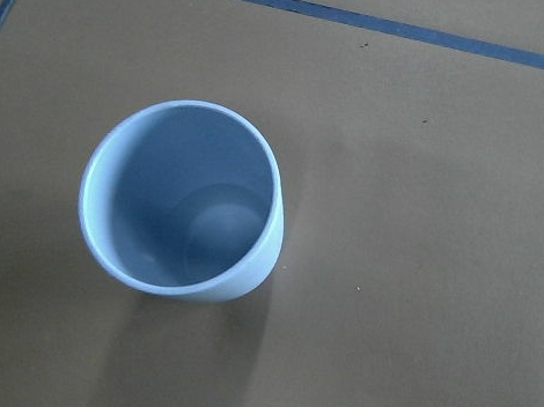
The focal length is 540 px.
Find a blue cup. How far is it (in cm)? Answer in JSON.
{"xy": [181, 193], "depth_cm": 29.4}
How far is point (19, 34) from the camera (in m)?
0.355
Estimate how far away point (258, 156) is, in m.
0.233
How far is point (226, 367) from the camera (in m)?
0.289
